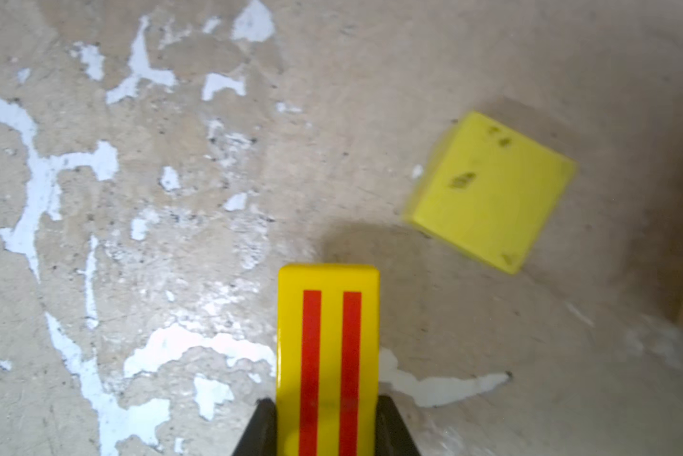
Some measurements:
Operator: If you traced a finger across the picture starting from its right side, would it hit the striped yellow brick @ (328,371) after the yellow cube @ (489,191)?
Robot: yes
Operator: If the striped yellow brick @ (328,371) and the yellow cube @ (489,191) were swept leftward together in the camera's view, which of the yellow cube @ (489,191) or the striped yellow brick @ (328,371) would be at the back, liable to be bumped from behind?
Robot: the yellow cube
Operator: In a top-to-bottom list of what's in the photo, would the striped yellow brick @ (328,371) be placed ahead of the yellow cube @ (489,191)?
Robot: no
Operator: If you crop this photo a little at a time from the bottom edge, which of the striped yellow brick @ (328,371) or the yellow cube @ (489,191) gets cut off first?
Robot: the striped yellow brick
